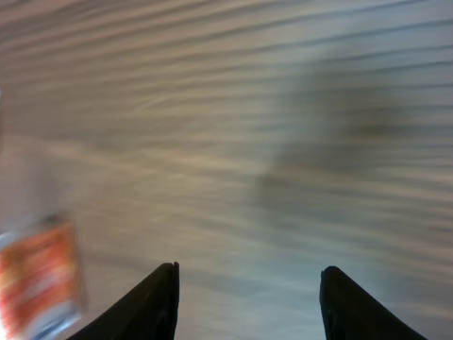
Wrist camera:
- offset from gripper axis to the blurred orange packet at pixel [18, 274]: 13.4cm left, 5.6cm down
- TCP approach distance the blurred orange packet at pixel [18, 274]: 6.0cm
